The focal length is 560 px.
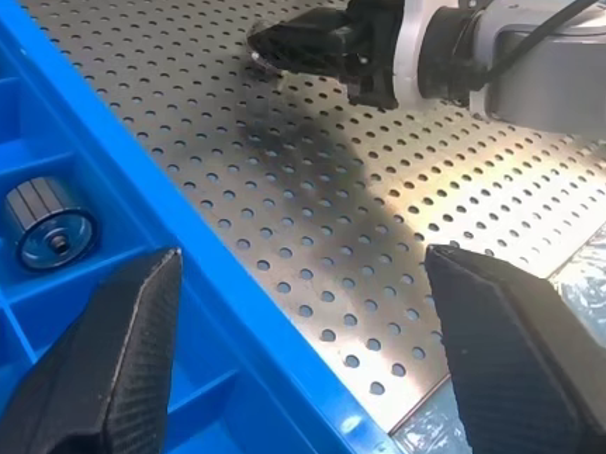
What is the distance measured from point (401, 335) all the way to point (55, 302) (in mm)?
150

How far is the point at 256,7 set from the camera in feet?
1.463

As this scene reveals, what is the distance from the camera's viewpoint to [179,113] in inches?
12.63

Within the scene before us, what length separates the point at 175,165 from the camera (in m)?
0.289

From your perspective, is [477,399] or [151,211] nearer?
[477,399]

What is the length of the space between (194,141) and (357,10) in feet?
0.380

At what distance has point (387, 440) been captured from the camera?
153 mm

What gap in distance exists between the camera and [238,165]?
0.996 feet

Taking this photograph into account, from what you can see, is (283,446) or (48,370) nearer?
(48,370)

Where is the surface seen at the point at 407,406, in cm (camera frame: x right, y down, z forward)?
(4.2, 7.4, 23.2)

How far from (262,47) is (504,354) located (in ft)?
1.044

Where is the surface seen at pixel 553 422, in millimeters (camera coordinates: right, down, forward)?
(30, 24, 70)

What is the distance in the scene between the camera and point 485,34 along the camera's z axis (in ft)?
0.891

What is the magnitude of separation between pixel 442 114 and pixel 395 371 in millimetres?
228

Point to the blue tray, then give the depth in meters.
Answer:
[204,295], 0.177 meters

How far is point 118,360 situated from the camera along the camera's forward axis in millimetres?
68

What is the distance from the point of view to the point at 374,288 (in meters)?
0.270

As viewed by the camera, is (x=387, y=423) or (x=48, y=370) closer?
(x=48, y=370)
